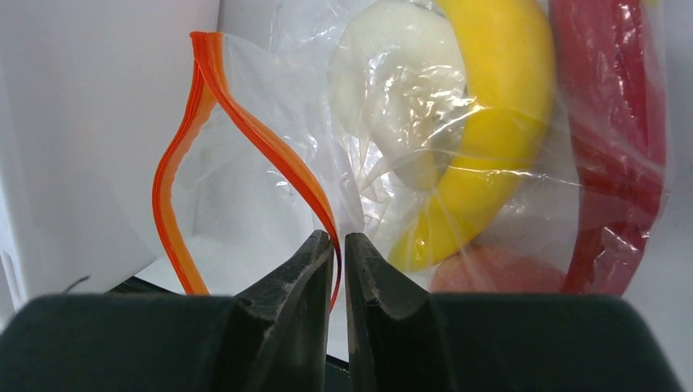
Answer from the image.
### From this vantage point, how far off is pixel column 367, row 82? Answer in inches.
Roughly 7.6 in from the viewpoint.

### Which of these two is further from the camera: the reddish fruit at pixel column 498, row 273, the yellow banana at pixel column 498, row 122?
The reddish fruit, it's more distant.

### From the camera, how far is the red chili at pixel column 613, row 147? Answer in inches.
Depth: 5.6 in.

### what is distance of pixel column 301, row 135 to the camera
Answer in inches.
Pixel column 301, row 135 sits about 9.3 in away.

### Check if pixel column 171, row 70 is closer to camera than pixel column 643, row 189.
No

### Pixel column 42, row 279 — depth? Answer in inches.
The camera is 8.0 in from pixel column 42, row 279.

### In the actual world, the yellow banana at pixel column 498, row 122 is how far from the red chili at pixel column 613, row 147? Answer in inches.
My estimate is 1.8 in.

